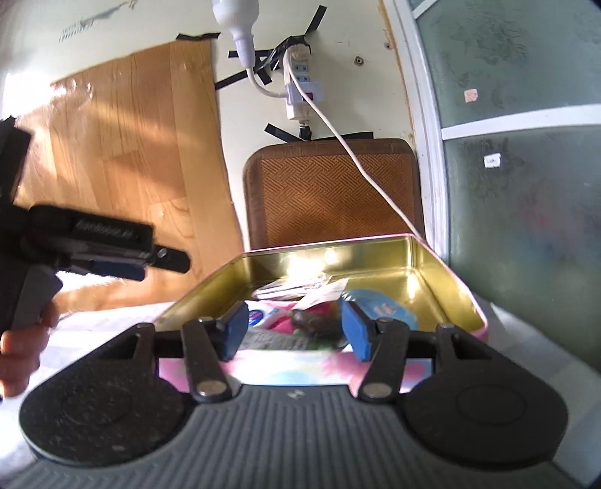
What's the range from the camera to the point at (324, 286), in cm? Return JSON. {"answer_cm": 40.9}
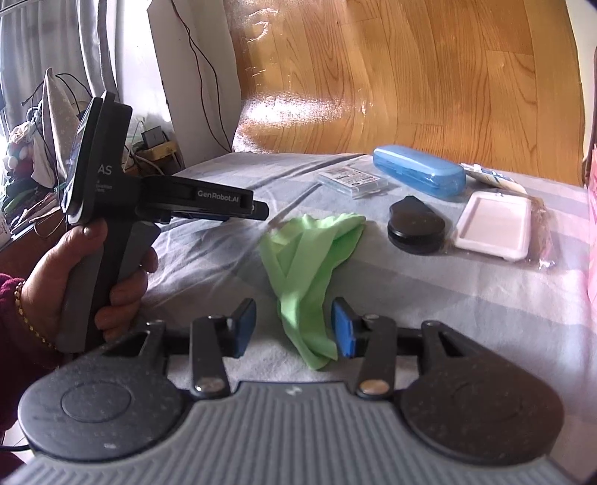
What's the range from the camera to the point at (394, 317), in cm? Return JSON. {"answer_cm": 15.4}
